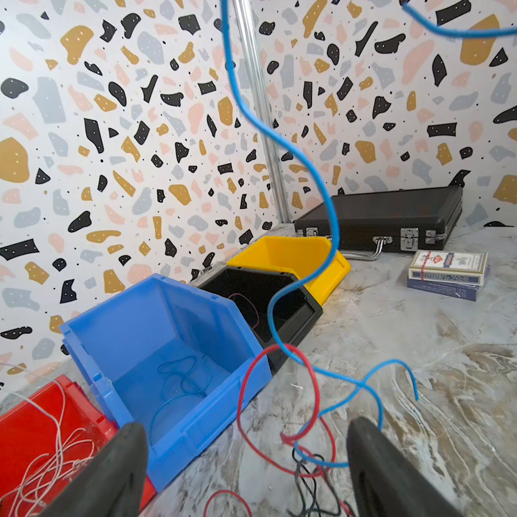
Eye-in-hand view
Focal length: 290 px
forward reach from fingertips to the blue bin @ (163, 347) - 31.0 cm
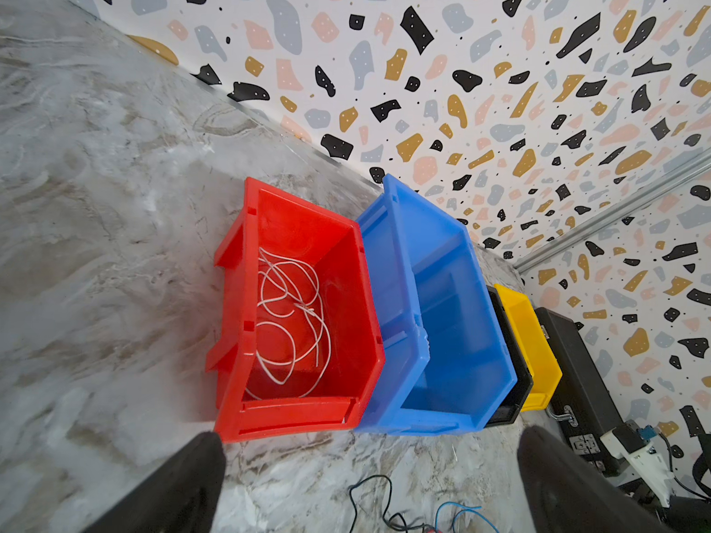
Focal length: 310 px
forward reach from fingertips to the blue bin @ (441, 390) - 20.7 cm
